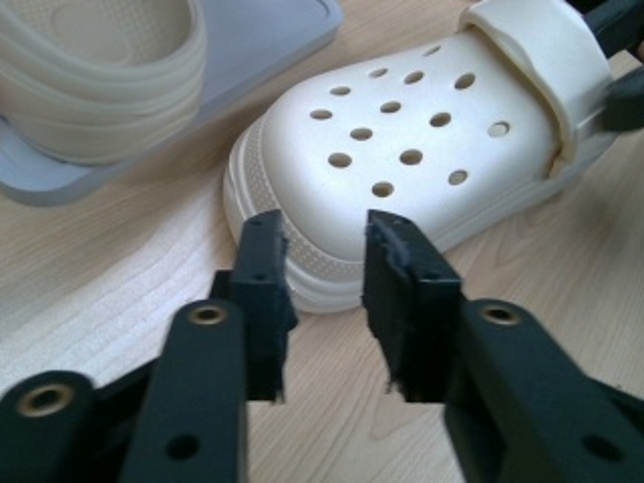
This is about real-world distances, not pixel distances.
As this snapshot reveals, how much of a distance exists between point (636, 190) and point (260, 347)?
370mm

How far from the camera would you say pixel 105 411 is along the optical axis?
0.202 ft

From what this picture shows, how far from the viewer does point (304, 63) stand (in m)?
0.280

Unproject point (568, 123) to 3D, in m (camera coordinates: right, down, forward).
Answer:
(0.097, -0.047, 0.181)

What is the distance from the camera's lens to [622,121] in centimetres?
17.7

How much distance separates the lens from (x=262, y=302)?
0.249ft

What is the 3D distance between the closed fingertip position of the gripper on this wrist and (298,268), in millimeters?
56

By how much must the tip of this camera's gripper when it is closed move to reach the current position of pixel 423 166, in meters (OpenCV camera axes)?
(0.039, -0.031, 0.061)

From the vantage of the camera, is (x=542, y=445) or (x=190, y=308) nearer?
(x=542, y=445)

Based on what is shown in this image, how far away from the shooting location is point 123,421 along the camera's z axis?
0.212 feet

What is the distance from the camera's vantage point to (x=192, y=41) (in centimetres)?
16.6

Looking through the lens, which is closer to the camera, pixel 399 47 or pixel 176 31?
pixel 176 31

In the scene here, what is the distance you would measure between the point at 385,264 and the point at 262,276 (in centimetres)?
2.7

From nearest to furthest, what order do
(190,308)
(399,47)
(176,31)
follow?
(190,308) → (176,31) → (399,47)

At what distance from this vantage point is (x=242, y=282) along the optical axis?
0.249 feet

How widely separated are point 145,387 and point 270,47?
9.35 inches

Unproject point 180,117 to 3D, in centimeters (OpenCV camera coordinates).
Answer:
(-6.1, -5.3, 18.3)

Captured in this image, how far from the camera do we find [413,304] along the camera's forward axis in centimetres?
8.0

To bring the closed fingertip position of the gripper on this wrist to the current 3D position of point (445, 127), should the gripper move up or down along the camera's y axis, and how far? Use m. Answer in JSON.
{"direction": "up", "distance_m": 0.048}

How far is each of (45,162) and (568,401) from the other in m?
0.196

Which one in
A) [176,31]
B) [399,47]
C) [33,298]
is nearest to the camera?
[33,298]

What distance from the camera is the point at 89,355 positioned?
0.157m

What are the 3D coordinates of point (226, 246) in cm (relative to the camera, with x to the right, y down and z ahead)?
(-4.5, 0.2, 20.0)

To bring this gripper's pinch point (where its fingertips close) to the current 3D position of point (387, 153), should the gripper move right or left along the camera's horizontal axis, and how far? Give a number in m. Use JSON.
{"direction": "right", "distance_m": 0.025}

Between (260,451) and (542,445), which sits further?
(260,451)

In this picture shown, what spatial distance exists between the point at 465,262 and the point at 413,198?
9.9 cm
